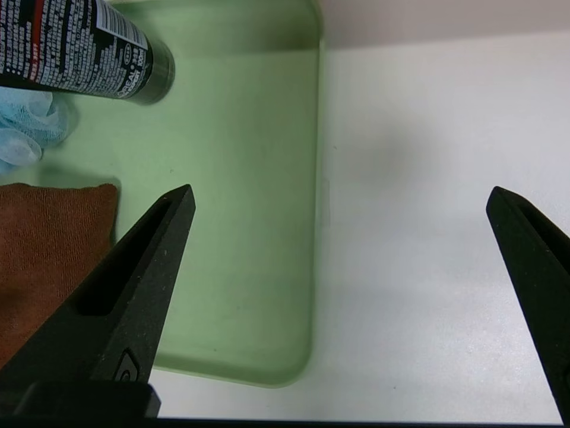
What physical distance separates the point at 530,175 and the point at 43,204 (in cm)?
31.4

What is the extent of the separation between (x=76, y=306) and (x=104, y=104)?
26.9 centimetres

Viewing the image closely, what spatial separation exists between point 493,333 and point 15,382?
9.59 inches

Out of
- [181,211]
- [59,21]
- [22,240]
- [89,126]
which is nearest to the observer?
[181,211]

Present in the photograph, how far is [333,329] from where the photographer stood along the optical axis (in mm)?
259

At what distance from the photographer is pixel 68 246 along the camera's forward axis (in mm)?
270

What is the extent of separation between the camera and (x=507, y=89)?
0.749ft

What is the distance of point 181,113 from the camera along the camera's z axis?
29.0 centimetres

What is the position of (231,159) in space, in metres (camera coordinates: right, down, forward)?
(-0.037, -0.039, 0.279)

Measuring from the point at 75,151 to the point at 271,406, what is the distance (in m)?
0.25

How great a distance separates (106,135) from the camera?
1.013 feet

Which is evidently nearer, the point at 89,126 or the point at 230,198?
the point at 230,198

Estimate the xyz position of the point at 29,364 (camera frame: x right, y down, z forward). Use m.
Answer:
(-0.044, 0.026, 0.069)

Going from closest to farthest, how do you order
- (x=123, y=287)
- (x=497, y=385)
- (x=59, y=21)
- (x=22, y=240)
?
1. (x=123, y=287)
2. (x=59, y=21)
3. (x=497, y=385)
4. (x=22, y=240)

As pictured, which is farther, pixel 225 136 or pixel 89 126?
pixel 89 126

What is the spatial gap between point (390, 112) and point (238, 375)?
0.694ft

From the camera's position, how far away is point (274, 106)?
0.27m

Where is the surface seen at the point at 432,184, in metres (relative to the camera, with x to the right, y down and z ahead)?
(0.094, -0.019, 0.240)

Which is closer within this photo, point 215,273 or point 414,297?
point 414,297

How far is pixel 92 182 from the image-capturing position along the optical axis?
1.029 feet

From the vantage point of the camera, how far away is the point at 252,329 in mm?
276

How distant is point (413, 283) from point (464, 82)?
0.427ft

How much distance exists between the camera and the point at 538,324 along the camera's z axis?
93 mm
